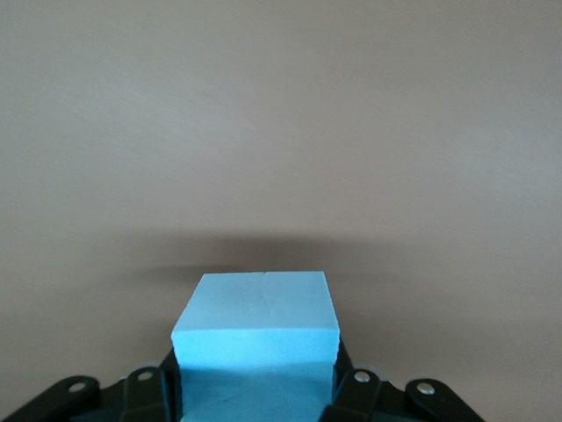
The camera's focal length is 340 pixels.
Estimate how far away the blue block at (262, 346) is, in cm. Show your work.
True size ≈ 5.9 cm
Opposite edges: (173, 346), (337, 346)
Size in pixels = 337 - 173 = 164 px
Depth = focal length * true size / size in pixels = 340 * 5.9 / 164 = 12.2 cm
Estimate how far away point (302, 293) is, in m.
0.151
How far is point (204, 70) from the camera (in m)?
0.205
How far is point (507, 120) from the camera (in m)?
0.245
